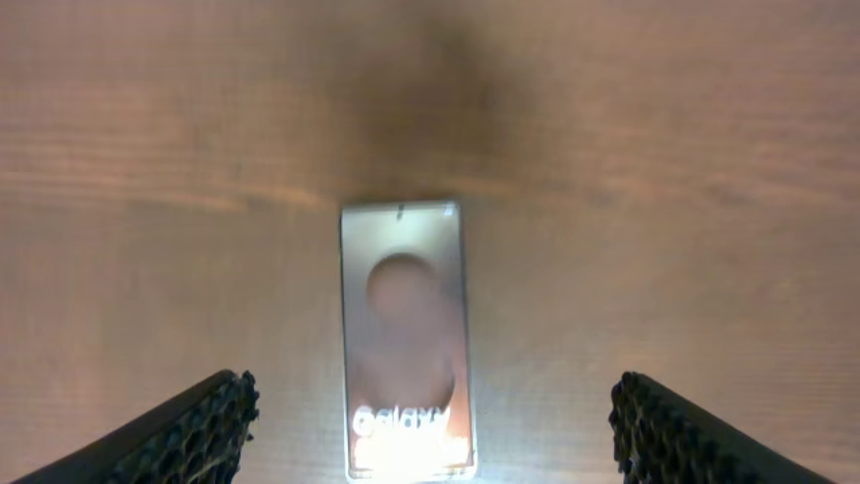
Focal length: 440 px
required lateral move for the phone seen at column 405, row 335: Left
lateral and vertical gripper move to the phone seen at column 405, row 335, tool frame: 1.7 cm to the left, 9.5 cm down
